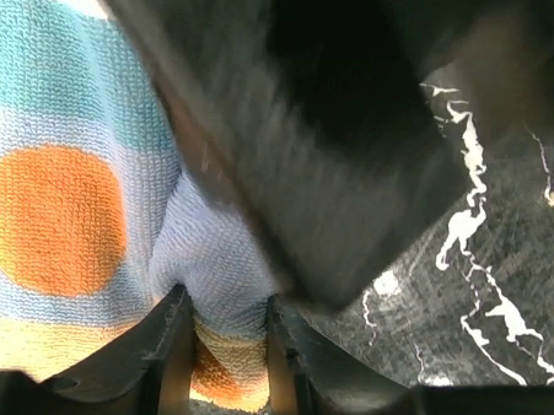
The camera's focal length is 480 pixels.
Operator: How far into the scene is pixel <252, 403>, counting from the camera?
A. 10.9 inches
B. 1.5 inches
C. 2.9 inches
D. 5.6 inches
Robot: D
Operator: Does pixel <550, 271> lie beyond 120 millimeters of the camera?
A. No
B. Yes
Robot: B
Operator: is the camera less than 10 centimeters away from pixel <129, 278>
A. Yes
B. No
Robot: B
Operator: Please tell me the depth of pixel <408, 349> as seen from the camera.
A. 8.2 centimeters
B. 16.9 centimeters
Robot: B
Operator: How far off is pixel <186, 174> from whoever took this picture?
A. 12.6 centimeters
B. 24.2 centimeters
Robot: A
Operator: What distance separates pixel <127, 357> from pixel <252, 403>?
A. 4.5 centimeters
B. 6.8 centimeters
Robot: B
